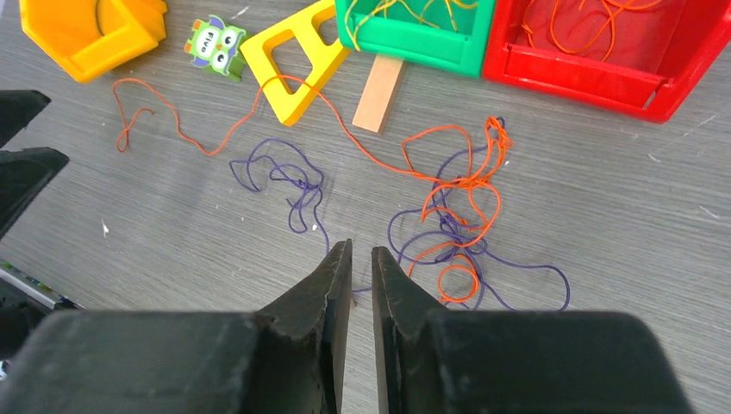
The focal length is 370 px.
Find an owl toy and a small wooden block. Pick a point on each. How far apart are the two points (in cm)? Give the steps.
Owl toy: pixel (216, 40), depth ~ 37.0 cm
Small wooden block: pixel (387, 71), depth ~ 31.2 cm
Difference across the image ~ 17.5 cm
Depth difference = 37.0 - 31.2 = 5.8 cm
Total distance = sqrt(difference across the image**2 + depth difference**2) = sqrt(17.5**2 + 5.8**2) = 18.4 cm
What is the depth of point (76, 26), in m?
0.429
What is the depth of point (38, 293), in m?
0.466
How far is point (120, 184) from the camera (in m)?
0.433
